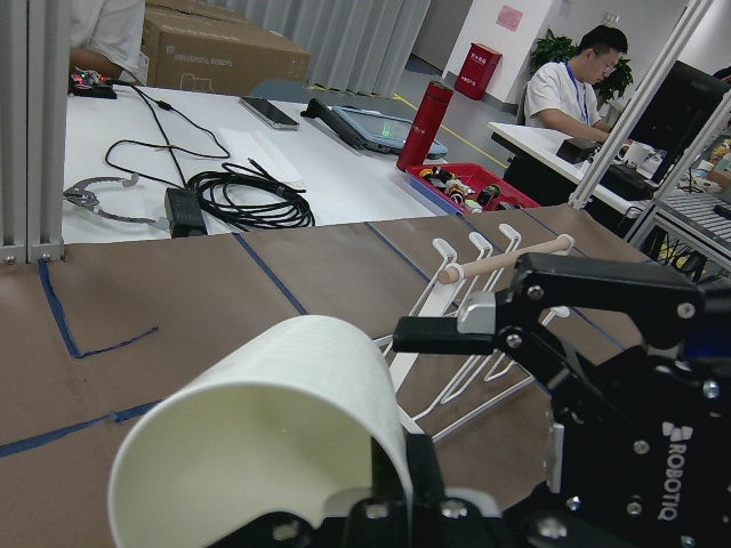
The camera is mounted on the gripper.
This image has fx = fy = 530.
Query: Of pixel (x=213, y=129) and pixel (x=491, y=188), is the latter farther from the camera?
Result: Yes
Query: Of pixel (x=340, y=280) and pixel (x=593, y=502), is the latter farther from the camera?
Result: No
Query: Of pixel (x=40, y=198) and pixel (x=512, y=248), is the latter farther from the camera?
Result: Yes
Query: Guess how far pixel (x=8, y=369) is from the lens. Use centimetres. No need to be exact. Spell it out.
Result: Forty-three centimetres
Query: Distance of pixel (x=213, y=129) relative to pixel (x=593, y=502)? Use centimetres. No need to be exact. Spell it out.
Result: One hundred twelve centimetres
